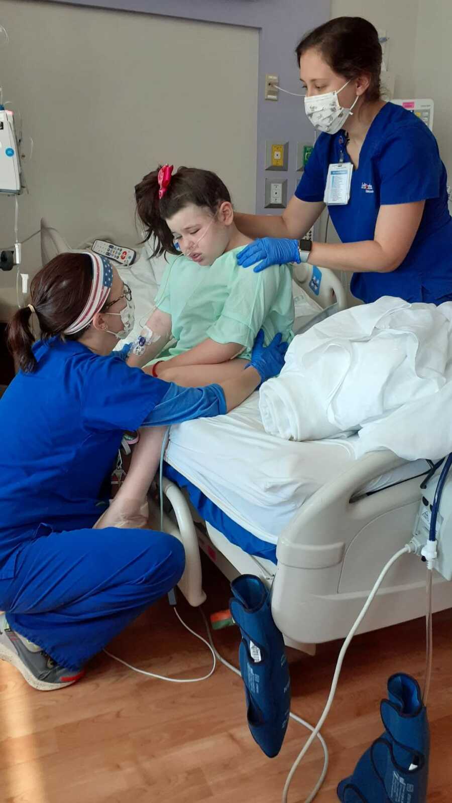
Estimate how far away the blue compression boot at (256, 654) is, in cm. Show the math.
Edge pixels: (248, 575), (276, 756)
True size ≈ 35.2 cm
Size in the image = √((276 − 248)² + (756 − 575)²) = 183 px
Focal length ≈ 660 px
Depth = focal length × true size ÷ size in the image = 660 × 35.2 ÷ 183 = 127.0 cm
